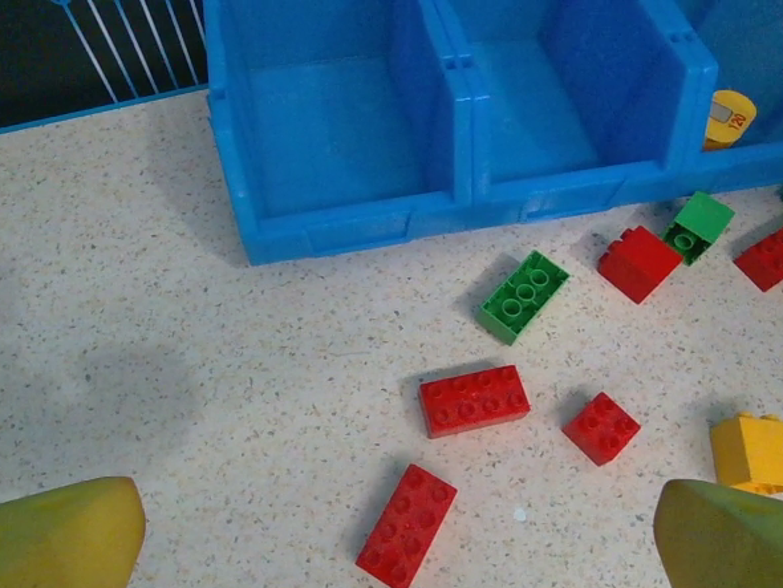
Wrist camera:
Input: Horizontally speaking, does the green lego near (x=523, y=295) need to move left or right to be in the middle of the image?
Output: left
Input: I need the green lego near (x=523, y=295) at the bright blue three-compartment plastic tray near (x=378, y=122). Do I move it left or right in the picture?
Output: left
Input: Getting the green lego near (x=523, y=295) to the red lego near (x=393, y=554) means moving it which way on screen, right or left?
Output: left
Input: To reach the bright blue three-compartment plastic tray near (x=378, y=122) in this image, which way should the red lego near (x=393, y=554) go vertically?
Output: up
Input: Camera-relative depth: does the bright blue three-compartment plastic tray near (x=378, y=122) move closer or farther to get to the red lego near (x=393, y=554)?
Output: closer
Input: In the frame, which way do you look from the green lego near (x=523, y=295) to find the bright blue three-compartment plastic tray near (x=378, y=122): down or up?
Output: up
